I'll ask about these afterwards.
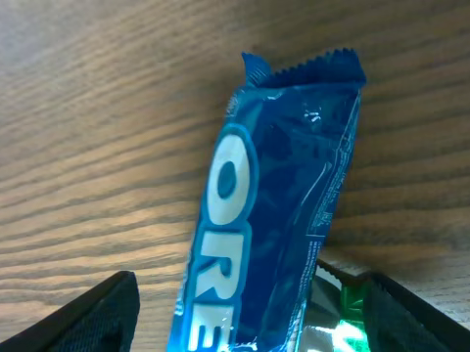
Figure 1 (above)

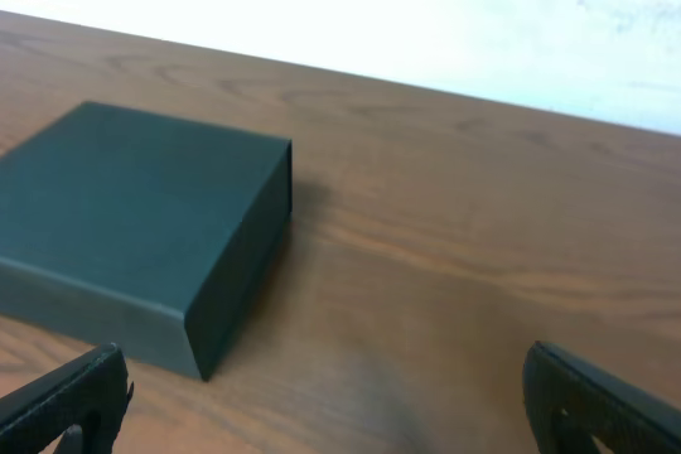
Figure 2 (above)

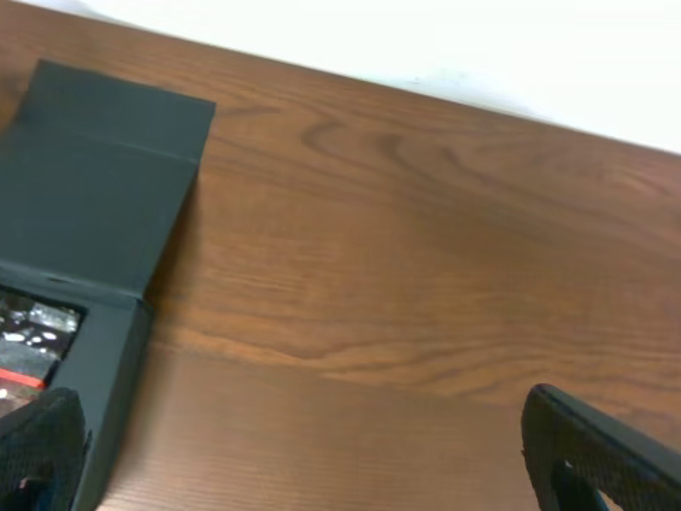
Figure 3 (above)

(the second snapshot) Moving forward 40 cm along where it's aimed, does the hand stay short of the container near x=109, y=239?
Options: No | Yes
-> No
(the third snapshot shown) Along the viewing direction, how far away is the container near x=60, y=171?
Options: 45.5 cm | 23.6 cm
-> 45.5 cm
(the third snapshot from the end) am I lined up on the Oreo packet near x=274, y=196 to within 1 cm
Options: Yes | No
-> No
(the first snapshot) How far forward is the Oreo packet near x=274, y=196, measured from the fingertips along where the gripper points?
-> 1.5 cm
